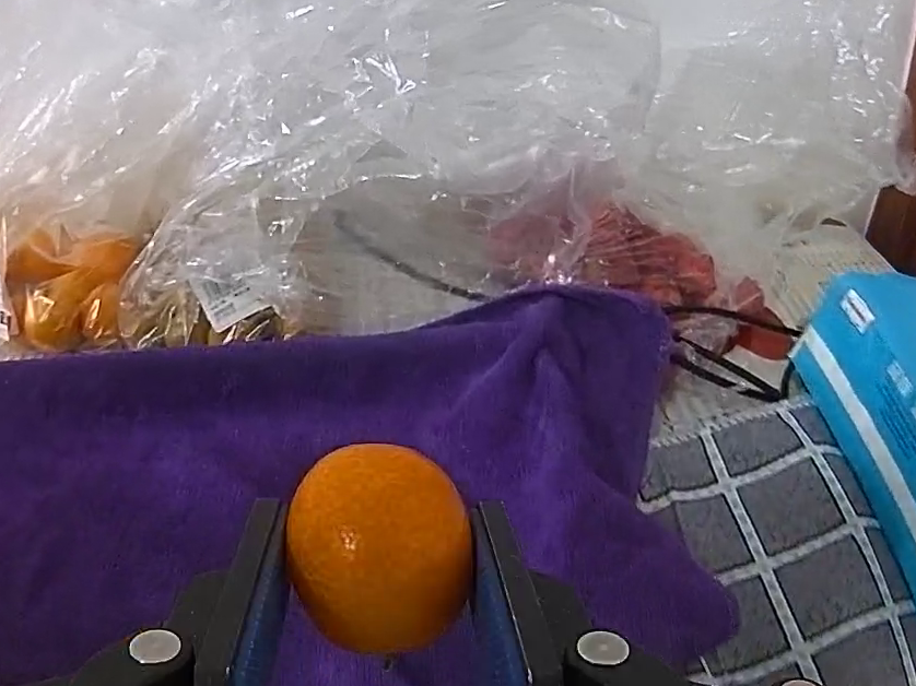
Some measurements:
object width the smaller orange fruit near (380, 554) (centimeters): 3.0
